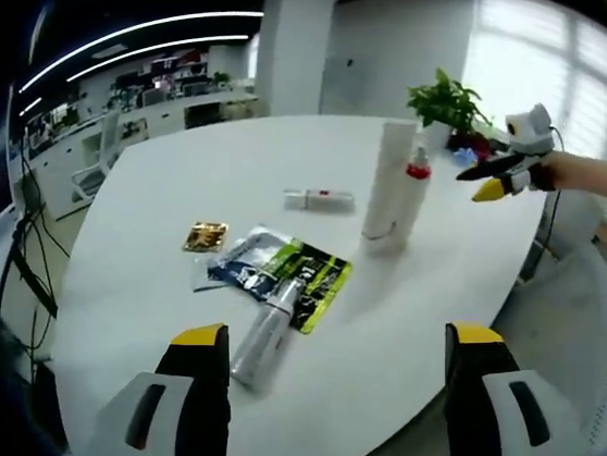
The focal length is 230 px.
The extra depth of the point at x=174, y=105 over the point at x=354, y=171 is 54 inches.
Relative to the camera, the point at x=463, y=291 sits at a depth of 10 inches.
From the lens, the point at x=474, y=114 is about 29 inches away.
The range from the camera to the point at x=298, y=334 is 9 inches.
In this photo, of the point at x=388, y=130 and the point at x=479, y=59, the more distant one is the point at x=479, y=59.
